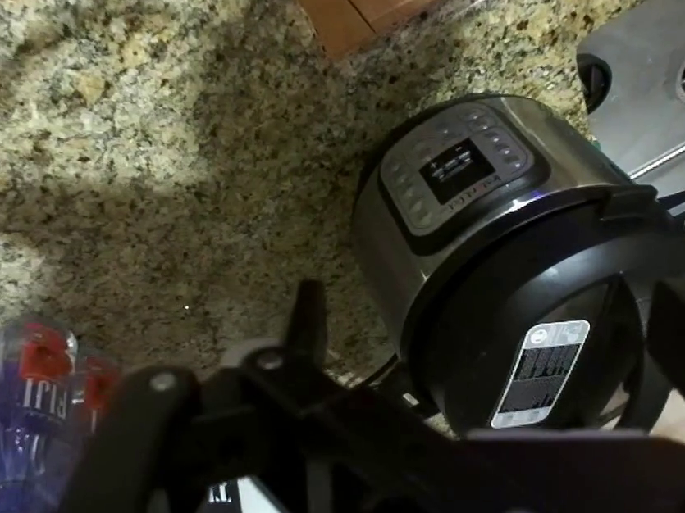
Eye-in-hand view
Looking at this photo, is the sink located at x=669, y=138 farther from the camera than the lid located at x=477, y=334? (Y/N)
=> Y
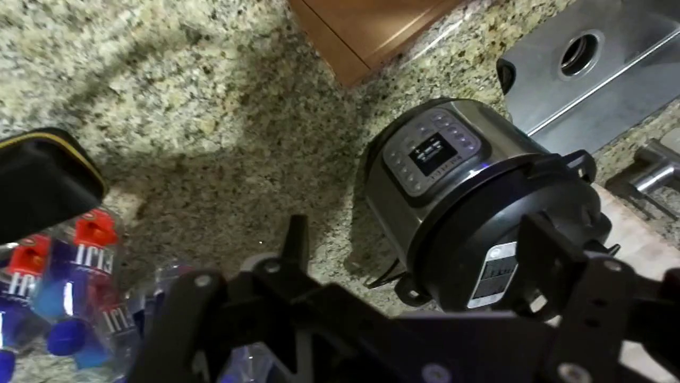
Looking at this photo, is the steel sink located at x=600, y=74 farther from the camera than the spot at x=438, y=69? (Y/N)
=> Y
